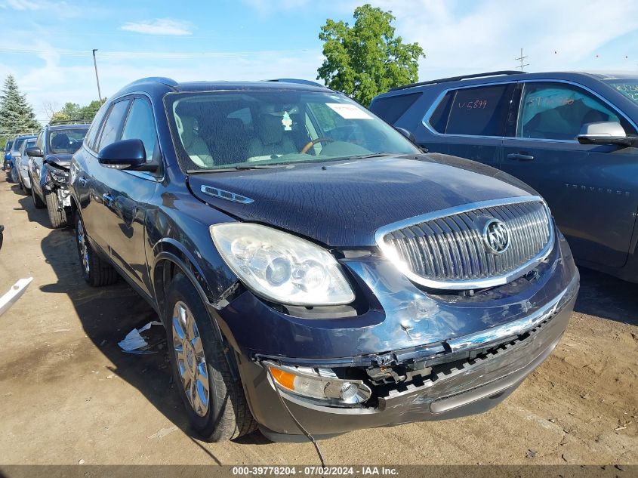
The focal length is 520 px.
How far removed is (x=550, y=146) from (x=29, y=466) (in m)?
4.28

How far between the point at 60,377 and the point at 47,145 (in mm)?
7425

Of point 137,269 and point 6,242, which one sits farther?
point 6,242

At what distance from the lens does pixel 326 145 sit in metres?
3.38

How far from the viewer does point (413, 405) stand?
1993mm

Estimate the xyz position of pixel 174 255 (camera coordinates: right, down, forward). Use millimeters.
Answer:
(-689, 79, 2490)

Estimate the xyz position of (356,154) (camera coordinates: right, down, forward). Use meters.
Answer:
(0.24, -0.54, 3.32)

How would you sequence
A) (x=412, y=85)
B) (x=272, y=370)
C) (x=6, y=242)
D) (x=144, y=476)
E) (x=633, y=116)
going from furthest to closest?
(x=6, y=242) > (x=412, y=85) > (x=633, y=116) > (x=144, y=476) > (x=272, y=370)

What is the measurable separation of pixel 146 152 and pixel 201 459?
1778 mm

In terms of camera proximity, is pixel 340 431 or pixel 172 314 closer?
pixel 340 431

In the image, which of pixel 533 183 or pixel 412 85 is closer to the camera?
pixel 533 183

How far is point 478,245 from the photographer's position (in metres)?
2.17

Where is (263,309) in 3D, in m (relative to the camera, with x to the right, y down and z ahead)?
(-0.21, 0.26, 1.95)

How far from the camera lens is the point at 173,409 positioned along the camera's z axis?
293cm

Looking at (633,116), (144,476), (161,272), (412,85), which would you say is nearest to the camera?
(144,476)

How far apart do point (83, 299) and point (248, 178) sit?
121 inches

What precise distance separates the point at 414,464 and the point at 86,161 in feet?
12.5

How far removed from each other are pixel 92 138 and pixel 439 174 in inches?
140

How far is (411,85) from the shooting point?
6277 mm

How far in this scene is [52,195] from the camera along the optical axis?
8398 mm

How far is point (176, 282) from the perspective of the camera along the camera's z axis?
252 cm

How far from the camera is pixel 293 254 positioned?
204 centimetres

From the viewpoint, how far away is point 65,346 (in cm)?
385
